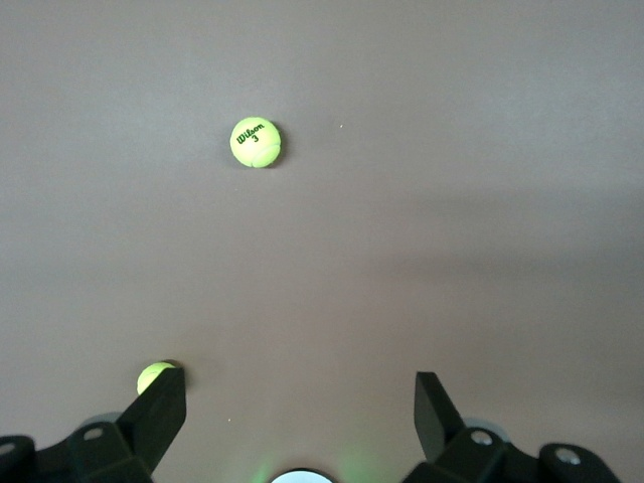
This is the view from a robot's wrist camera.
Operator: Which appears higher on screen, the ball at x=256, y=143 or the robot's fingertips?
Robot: In the image, the ball at x=256, y=143 appears higher than the robot's fingertips.
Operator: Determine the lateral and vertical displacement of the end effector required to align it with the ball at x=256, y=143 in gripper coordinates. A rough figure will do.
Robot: Shift 8 centimetres to the left and 17 centimetres up.
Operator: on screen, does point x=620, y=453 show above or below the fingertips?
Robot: Point x=620, y=453 appears below the fingertips in the photo.
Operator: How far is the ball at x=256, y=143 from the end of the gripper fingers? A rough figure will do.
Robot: 41 centimetres in a straight line.
